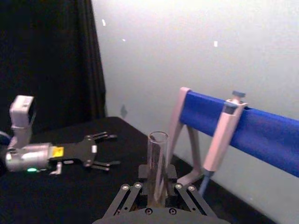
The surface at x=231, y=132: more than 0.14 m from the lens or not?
yes
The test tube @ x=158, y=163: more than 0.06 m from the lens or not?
yes
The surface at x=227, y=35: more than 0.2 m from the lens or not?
yes
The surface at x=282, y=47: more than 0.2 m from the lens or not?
yes
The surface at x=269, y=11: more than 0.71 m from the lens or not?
no
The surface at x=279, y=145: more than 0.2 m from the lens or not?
yes
